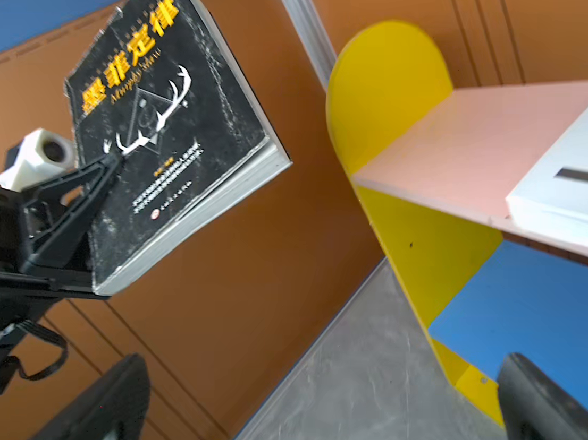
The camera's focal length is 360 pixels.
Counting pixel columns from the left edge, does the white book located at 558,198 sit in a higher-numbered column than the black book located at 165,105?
Yes.

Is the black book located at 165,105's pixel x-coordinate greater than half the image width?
No.

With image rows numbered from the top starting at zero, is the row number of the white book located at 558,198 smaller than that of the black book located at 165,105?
No.

